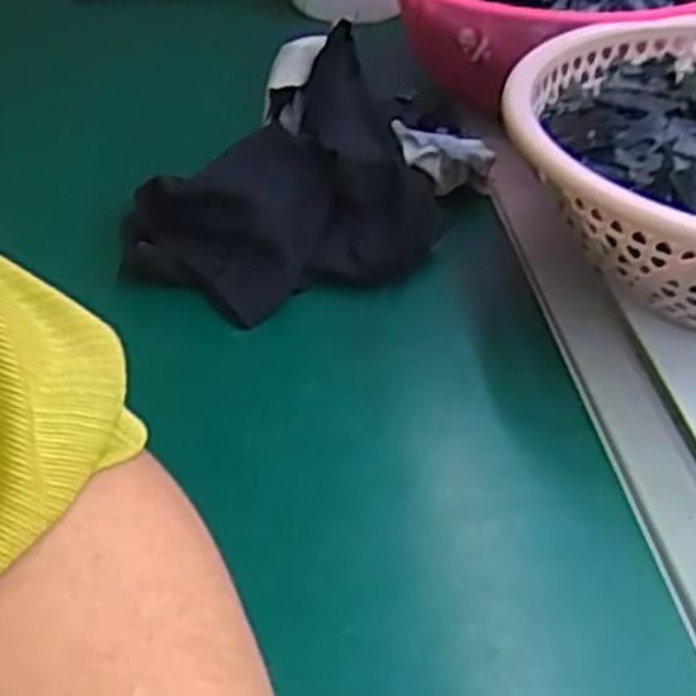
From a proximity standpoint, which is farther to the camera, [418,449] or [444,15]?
[444,15]

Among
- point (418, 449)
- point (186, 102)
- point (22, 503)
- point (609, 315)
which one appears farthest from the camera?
point (186, 102)

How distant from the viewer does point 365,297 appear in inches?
16.98

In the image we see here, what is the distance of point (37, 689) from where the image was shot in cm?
20.5

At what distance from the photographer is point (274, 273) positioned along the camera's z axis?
426 millimetres

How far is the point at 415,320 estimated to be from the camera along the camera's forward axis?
0.419 m

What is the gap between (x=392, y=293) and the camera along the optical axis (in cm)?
43.1

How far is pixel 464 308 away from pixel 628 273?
0.075m

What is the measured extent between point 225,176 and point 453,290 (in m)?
0.109

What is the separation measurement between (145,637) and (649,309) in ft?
0.809

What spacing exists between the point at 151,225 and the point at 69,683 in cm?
26.2

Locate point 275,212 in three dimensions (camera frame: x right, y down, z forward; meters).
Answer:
(-0.031, -0.058, 0.423)

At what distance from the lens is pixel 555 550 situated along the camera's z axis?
0.328 meters

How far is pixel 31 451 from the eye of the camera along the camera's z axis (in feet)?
0.725

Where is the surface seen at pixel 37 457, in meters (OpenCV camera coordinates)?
(-0.069, 0.024, 0.222)

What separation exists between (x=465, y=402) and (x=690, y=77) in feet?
0.641

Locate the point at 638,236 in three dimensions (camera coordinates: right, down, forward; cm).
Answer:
(10.2, -3.9, 35.1)

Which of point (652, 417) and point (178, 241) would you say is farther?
point (178, 241)

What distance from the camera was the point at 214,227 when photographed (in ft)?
1.385

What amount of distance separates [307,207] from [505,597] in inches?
7.42

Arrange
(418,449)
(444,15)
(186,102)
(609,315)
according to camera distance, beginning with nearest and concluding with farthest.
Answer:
(418,449)
(609,315)
(444,15)
(186,102)

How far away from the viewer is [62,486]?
0.227 meters
